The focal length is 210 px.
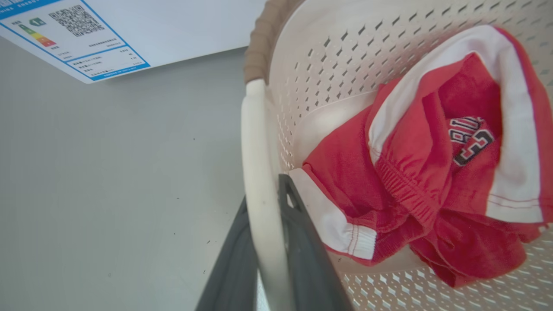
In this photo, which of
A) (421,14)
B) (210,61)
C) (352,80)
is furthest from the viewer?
(210,61)

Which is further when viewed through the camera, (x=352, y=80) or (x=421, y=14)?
(x=352, y=80)

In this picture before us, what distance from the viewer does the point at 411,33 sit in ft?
0.517

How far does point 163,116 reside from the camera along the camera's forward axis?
0.774ft

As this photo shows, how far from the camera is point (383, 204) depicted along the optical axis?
176 mm

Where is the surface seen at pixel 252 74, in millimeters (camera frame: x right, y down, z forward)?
(-11, -42, 97)

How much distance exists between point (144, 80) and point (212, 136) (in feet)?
0.335

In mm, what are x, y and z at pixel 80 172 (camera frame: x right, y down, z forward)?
(-216, 8, 229)

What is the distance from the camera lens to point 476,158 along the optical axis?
160mm

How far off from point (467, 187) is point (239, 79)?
0.236m

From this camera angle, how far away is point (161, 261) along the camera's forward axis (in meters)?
0.222

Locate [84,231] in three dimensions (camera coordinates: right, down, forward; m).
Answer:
(-0.207, 0.073, 0.223)

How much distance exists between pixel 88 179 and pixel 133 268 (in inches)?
4.32

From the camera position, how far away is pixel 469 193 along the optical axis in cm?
15.6

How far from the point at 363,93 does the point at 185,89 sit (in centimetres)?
19.1

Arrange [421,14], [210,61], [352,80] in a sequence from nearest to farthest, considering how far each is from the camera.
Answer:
[421,14], [352,80], [210,61]

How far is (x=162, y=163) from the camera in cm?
23.1

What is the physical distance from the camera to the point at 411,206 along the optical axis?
15.2cm

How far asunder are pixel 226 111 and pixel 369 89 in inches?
5.91

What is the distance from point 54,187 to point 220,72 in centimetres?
22.5

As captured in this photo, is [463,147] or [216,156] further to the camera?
[216,156]

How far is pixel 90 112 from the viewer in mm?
235

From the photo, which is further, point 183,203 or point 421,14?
point 183,203
